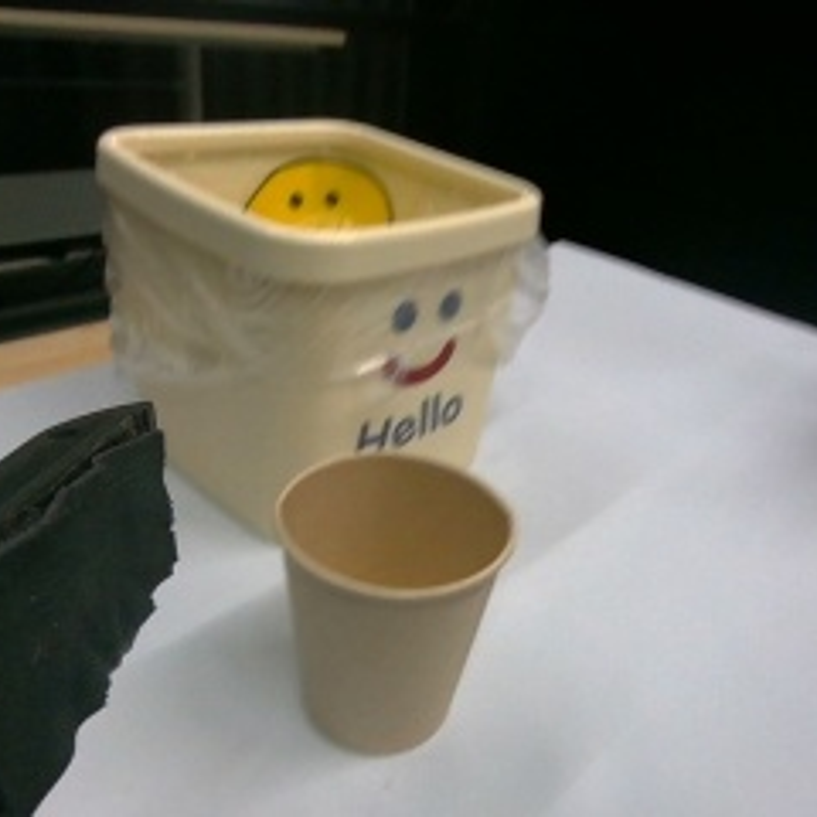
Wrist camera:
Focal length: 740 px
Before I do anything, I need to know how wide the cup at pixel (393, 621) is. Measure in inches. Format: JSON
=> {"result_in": 2.3}
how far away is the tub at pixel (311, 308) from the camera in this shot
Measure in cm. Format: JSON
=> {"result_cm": 26.9}
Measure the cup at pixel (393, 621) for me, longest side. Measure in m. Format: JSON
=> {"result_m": 0.101}
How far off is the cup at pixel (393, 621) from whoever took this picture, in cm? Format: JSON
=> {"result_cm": 20.7}
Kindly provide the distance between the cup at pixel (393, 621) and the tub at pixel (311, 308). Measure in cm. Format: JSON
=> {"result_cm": 12.0}
